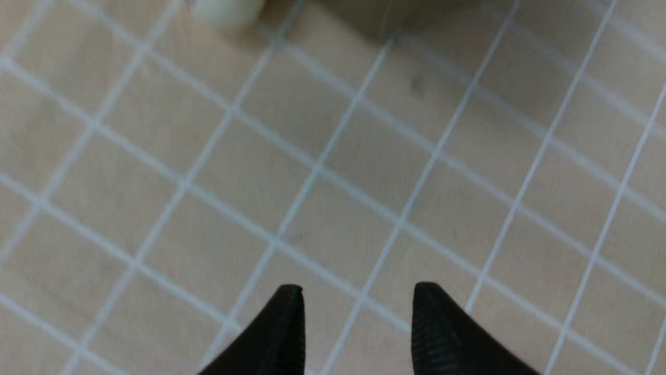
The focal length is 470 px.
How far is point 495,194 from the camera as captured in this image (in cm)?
24.6

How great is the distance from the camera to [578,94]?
10.36 inches

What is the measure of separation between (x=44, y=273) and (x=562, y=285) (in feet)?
0.81

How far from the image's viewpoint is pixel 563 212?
0.25 metres

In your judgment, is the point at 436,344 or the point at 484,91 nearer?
the point at 436,344

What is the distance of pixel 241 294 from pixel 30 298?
8.9 cm

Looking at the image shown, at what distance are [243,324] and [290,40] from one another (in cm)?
14.0

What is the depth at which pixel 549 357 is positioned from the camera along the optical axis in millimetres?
236

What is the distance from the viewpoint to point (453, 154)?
0.25m

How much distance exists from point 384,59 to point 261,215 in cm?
10.3

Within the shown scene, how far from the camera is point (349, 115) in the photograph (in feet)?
0.79

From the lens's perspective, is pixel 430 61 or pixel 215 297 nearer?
pixel 215 297

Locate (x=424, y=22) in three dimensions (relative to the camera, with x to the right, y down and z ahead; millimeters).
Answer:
(44, -93, 253)

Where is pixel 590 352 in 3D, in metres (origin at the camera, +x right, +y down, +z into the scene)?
(0.125, 0.080, 0.240)

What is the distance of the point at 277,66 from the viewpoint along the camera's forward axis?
236 millimetres

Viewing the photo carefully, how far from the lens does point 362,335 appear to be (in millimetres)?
223

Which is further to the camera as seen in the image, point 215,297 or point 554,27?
point 554,27

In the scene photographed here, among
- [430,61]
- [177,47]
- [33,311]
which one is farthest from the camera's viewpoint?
[430,61]

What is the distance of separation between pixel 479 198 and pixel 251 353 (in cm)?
18.4

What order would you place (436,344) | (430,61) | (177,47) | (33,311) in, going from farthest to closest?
1. (430,61)
2. (177,47)
3. (33,311)
4. (436,344)

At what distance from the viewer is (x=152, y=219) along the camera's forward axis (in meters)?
0.22

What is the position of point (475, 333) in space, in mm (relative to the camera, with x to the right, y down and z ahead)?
(25, 26, 89)

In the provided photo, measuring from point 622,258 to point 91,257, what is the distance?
263 millimetres
